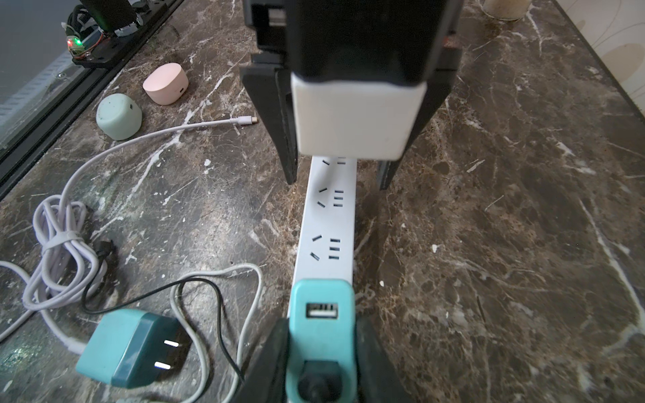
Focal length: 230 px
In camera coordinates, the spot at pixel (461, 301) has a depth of 18 cm.
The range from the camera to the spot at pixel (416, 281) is 19 cm.
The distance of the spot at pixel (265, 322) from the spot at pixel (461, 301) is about 16 cm.
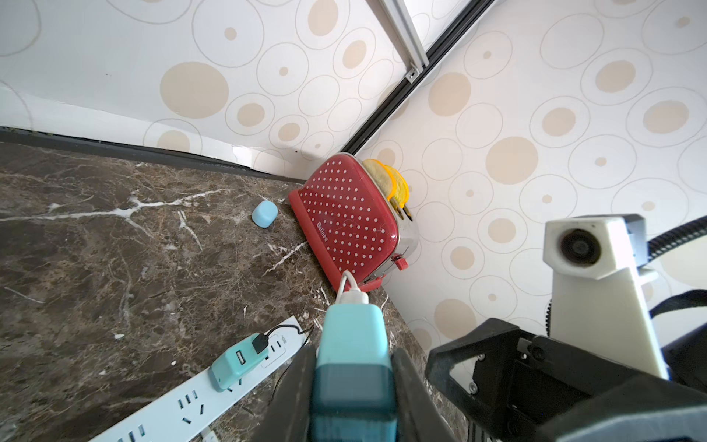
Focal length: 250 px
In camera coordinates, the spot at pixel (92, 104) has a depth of 35 cm.
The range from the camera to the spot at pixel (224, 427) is 26 cm.
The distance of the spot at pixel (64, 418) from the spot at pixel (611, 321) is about 39 cm.
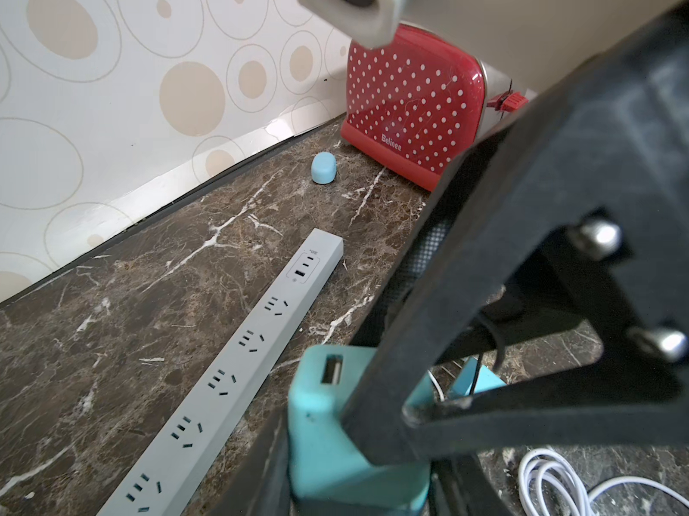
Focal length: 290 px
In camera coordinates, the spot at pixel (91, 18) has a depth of 35 cm.
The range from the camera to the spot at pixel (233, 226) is 44 cm.
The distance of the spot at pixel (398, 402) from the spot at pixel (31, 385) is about 41 cm.
